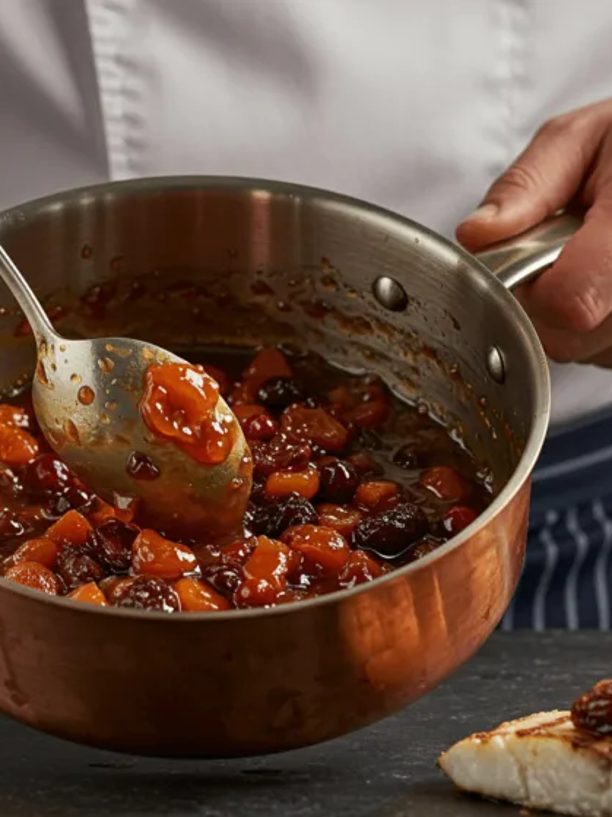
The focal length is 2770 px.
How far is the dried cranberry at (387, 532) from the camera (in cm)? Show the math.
Edge pixels: (354, 529), (429, 529)
Actual span ≈ 2.1 cm
Span in pixels = 429 - 354 = 75 px
Distance = focal length · actual span / span in pixels = 2770 · 2.1 / 75 = 77.6 cm
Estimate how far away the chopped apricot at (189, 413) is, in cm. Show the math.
Edge pixels: (195, 365), (195, 461)
Actual span ≈ 2.8 cm
Span in pixels = 461 - 365 = 96 px
Distance = focal length · actual span / span in pixels = 2770 · 2.8 / 96 = 80.8 cm
